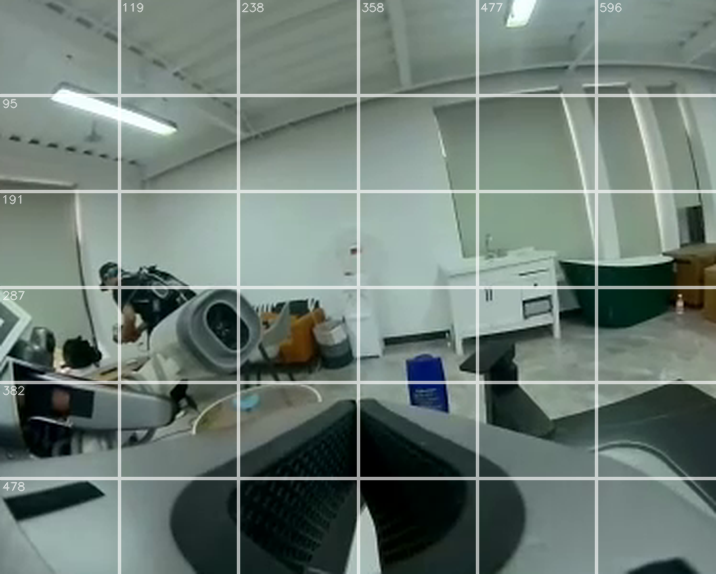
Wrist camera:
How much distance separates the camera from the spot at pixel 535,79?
approximately 2.36 m
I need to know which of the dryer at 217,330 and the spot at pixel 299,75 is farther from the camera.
the spot at pixel 299,75
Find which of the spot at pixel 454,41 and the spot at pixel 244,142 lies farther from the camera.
the spot at pixel 244,142
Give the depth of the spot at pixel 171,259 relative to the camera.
approximately 3.43 m
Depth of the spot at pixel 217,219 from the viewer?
approximately 3.22 m
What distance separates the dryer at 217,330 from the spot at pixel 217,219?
approximately 3.47 m
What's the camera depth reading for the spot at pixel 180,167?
approximately 3.22 m
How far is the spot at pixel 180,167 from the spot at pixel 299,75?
approximately 2.06 m
